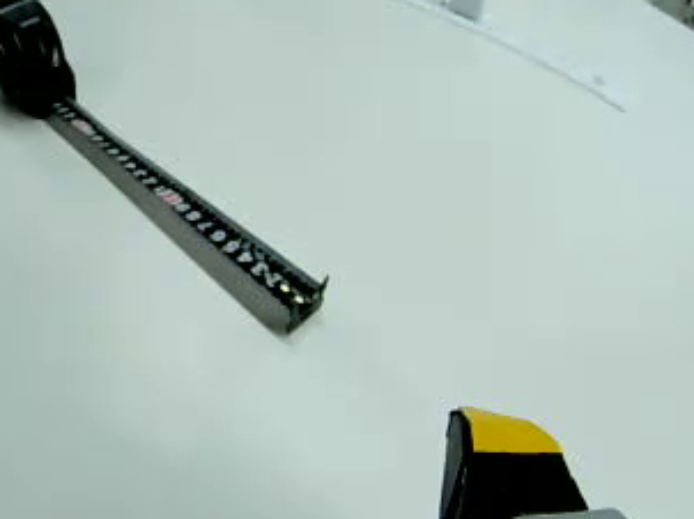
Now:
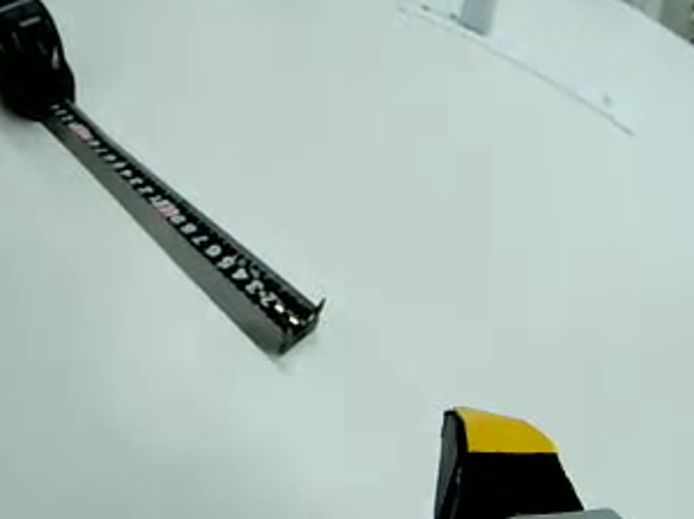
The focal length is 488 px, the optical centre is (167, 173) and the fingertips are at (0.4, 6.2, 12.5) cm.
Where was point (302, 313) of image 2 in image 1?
[307, 292]
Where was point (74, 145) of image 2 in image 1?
[77, 141]
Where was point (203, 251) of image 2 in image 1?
[208, 237]
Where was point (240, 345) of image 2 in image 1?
[246, 327]
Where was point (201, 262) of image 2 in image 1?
[207, 248]
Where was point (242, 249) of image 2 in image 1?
[246, 233]
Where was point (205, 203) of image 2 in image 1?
[206, 191]
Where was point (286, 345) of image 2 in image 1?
[292, 324]
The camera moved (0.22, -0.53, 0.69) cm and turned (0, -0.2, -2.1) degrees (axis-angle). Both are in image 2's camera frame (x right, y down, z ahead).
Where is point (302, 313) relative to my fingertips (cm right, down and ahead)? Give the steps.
In image 1: (307, 292)
Lens distortion: too large to triangulate
Depth by eye ≈ 20.6 cm
Right of the camera ≈ 6.0 cm
Down from the camera ≈ 6.3 cm
Offset = (right, down, depth) − fingertips = (6.0, 6.3, 20.6) − (0.4, 6.2, 12.5) = (5.6, 0.1, 8.1) cm
Between the fingers? no
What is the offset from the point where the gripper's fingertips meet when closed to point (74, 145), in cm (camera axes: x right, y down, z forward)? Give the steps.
In image 1: (77, 141)
Lens distortion: small
Without the rotation = (77, 141) rotated by (0, 0.2, 2.1) degrees = (80, 138)
Parallax in y = 138 − 145 = -7 px, too small to triangulate
Depth by eye ≈ 31.3 cm
Right of the camera = (x − centre x) × depth / focal length = (74 − 167) × 31.3 / 488 = -6.0 cm
Down from the camera = (y − centre y) × depth / focal length = (145 − 173) × 31.3 / 488 = -1.8 cm
Offset = (right, down, depth) − fingertips = (-6.0, -1.8, 31.3) − (0.4, 6.2, 12.5) = (-6.4, -8.0, 18.8) cm
Between the fingers? no
